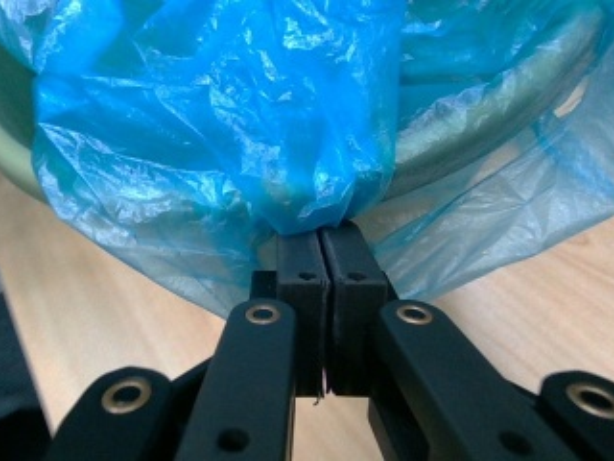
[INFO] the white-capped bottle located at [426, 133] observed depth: No white-capped bottle visible.
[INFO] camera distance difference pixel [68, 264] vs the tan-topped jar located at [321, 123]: Not in frame.
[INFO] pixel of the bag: [250, 116]
